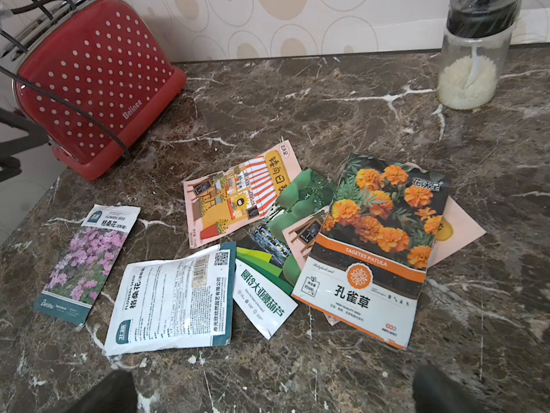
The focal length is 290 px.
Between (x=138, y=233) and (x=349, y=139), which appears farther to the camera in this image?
(x=138, y=233)

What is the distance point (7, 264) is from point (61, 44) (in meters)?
0.360

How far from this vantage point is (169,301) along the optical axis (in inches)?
13.46

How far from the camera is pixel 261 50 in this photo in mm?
624

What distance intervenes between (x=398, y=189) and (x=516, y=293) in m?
0.133

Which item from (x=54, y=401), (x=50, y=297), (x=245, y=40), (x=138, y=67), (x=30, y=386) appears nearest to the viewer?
(x=54, y=401)

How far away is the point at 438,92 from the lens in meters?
0.382

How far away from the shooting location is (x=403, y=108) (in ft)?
1.315

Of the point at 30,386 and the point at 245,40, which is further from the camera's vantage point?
the point at 245,40

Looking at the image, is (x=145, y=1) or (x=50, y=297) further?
(x=145, y=1)

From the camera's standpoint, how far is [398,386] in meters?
0.238

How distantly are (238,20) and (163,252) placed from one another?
45.8cm

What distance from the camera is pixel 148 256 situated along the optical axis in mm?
409

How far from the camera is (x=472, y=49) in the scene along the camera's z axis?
12.27 inches

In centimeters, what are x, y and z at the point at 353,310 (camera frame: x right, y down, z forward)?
(7.4, 9.2, 27.6)

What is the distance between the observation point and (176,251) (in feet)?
1.300

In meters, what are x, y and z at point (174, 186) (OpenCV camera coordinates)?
(-0.163, -0.030, 0.470)

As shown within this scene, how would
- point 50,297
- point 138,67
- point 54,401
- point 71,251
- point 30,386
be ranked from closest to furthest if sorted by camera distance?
1. point 54,401
2. point 30,386
3. point 50,297
4. point 71,251
5. point 138,67

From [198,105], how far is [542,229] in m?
0.541

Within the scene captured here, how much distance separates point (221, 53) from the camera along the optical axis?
2.220 ft

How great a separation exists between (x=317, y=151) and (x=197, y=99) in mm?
308

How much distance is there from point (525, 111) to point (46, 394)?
641 millimetres

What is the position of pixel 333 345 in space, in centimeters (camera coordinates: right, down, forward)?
(5.4, 12.2, 27.1)
